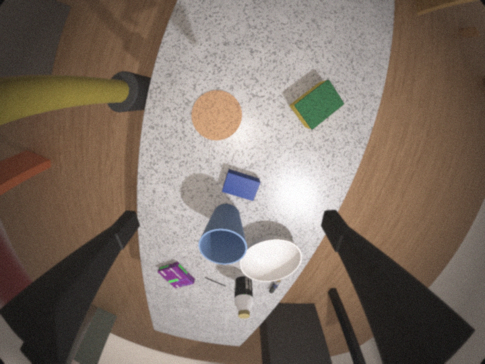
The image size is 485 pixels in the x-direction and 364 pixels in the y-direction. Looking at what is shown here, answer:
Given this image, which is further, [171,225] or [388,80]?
[388,80]

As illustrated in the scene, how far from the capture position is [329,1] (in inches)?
9.29

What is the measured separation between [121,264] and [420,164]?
9.045 ft

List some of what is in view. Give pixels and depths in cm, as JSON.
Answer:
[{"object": "bowl", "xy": [271, 258], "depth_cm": 48.0}, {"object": "coaster", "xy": [216, 115], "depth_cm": 33.9}, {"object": "cup", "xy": [223, 241], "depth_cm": 39.2}, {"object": "block", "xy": [240, 184], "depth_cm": 37.2}, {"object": "bottle", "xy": [243, 294], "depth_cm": 42.8}, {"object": "sponge", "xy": [317, 105], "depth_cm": 29.8}]

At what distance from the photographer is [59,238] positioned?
1296 mm

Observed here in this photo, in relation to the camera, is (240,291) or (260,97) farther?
(240,291)

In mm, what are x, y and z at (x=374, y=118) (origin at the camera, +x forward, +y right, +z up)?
(339, 306, 148)

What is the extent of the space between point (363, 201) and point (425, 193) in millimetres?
850

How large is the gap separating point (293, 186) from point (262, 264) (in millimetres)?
243

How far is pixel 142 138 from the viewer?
355 mm

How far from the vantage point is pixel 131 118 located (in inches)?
35.48

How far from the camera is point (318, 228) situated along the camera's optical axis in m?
0.45

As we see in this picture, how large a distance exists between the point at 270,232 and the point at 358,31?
53.3 cm

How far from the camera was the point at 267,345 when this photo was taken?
3.657 ft

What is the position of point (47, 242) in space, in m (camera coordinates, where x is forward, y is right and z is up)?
(1.351, -2.493, -0.782)

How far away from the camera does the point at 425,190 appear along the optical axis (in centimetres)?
111.4

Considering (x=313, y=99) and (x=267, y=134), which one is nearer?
(x=313, y=99)

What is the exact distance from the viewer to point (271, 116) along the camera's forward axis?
0.34 m
